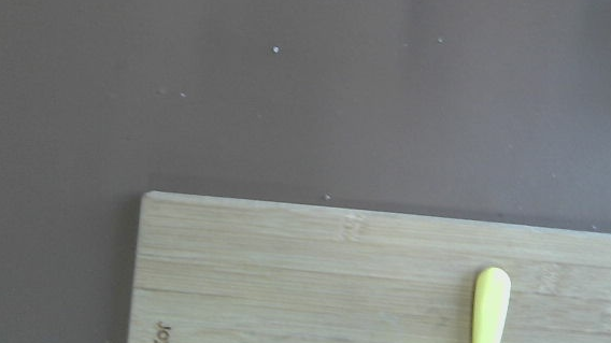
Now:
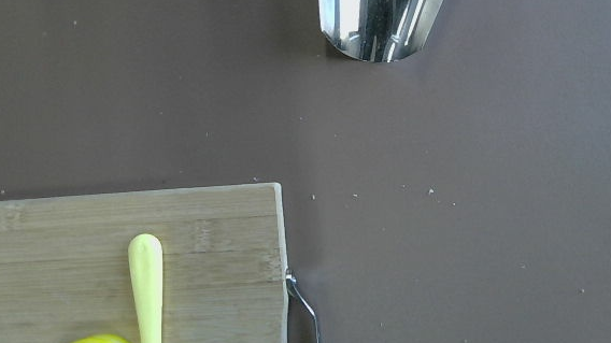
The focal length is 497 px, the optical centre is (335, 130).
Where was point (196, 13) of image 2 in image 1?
[567, 51]
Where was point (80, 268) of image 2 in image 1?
[413, 290]
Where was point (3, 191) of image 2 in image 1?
[329, 197]
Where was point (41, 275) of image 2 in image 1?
[370, 292]
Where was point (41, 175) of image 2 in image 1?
[372, 186]
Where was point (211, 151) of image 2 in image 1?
[556, 191]
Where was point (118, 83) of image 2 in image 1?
[473, 106]
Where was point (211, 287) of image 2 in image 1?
[547, 331]
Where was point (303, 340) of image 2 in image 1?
out of view
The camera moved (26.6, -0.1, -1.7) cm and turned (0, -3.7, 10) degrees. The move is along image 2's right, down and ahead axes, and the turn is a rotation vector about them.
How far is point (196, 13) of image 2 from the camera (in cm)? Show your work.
In image 1: (567, 51)
Lens distortion: small
Corrected for the turn = (567, 51) rotated by (0, 3.7, -10) degrees = (589, 5)
Shift in x = 589 − 196 = 393 px
Pixels from centre = 589 − 335 = 254 px
Depth = (focal length × move right − pixels from centre × move ahead) / shift = (497 × 26.6 − 254 × (-1.7)) / 393 = (13220.2 − (-431.8)) / 393 = 13652 / 393 = 34.7 cm
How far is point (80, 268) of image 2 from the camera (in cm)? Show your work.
In image 1: (413, 290)
Lens distortion: small
Corrected for the turn = (413, 290) rotated by (0, 3.7, -10) degrees = (473, 273)
Shift in x = 473 − 80 = 393 px
Pixels from centre = 473 − 335 = 138 px
Depth = (focal length × move right − pixels from centre × move ahead) / shift = (497 × 26.6 − 138 × (-1.7)) / 393 = (13220.2 − (-234.6)) / 393 = 13454.8 / 393 = 34.2 cm
